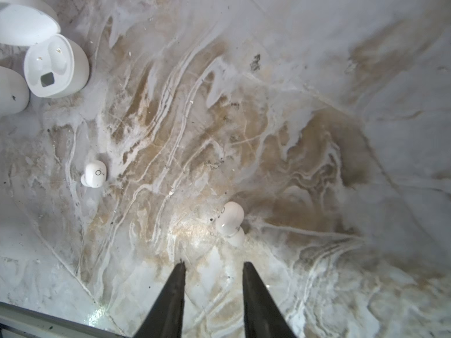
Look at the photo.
### where's the white earbud @ (x=94, y=177) from the tool tip, lateral vertical and depth
Use cm. Use a full sentence.
Relative to the gripper's fingertips, the white earbud @ (x=94, y=177) is positioned 9.5 cm to the left, 0.6 cm up and 7.5 cm forward.

### Which way should you move, and how far in each direction, so you point directly at the charging case @ (x=13, y=19)? Use cm. Use a full sentence.
To line the gripper up with the charging case @ (x=13, y=19), it should move 14.0 cm to the left and 11.0 cm up.

### With 5.5 cm more along my pointing direction, would I still be short of the charging case @ (x=13, y=19)?
Yes

